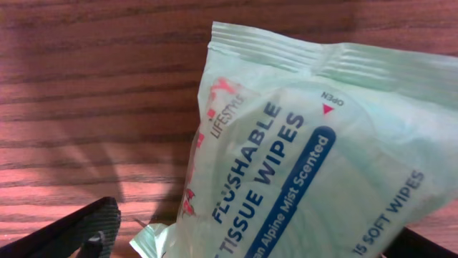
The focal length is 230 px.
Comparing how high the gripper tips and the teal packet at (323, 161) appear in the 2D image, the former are lower.
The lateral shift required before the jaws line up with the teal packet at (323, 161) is 2.1 centimeters to the right.
